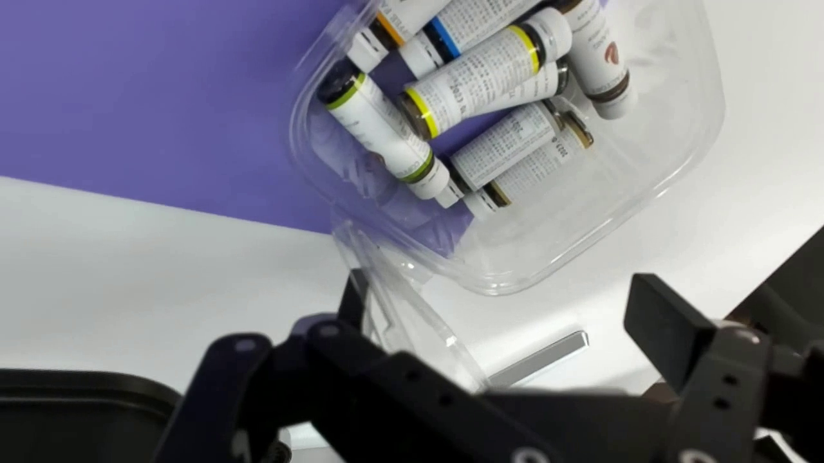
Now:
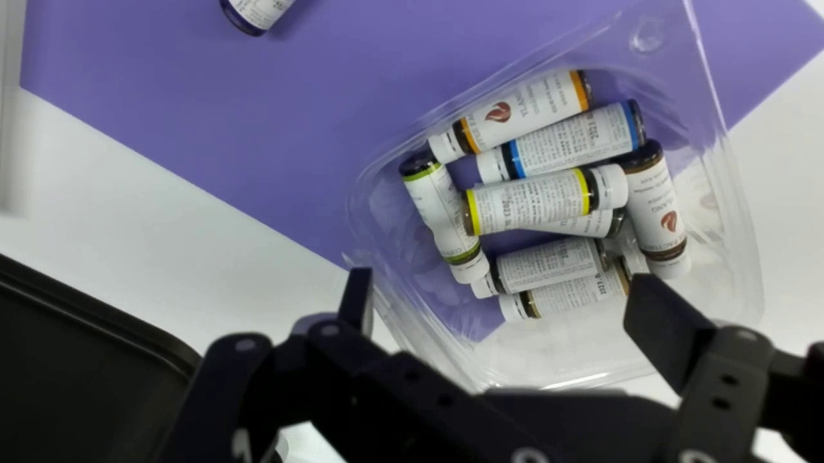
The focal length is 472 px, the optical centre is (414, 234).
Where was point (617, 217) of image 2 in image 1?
[561, 69]
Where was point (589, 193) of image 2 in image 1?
[535, 47]
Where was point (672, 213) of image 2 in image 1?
[612, 44]
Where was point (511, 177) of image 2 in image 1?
[445, 61]
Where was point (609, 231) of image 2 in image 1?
[558, 86]
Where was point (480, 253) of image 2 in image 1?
[435, 160]
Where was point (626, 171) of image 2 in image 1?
[561, 11]
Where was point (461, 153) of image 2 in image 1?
[384, 51]
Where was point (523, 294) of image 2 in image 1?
[487, 187]
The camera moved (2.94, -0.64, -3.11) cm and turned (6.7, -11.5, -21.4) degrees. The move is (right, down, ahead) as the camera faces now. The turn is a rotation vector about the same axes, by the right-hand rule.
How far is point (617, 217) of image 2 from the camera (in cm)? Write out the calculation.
Match in image 1: (561, 69)
Lens distortion: small
Corrected for the turn = (561, 69) rotated by (-6.7, 11.5, 21.4) degrees = (711, 202)
Parallax in x = 711 - 617 = 94 px
Pixels from centre = 711 - 414 = 297 px
Depth = (focal length · move right - pixels from centre · move ahead) / parallax = (472 · 2.94 - 297 · (-3.11)) / 94 = (1387.68 - (-923.67)) / 94 = 2311.35 / 94 = 24.6 cm
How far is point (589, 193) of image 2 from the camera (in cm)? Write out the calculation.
Match in image 1: (535, 47)
Lens distortion: small
Corrected for the turn = (535, 47) rotated by (-6.7, 11.5, 21.4) degrees = (690, 171)
Parallax in x = 690 - 589 = 101 px
Pixels from centre = 690 - 414 = 276 px
Depth = (focal length · move right - pixels from centre · move ahead) / parallax = (472 · 2.94 - 276 · (-3.11)) / 101 = (1387.68 - (-858.36)) / 101 = 2246.04 / 101 = 22.2 cm
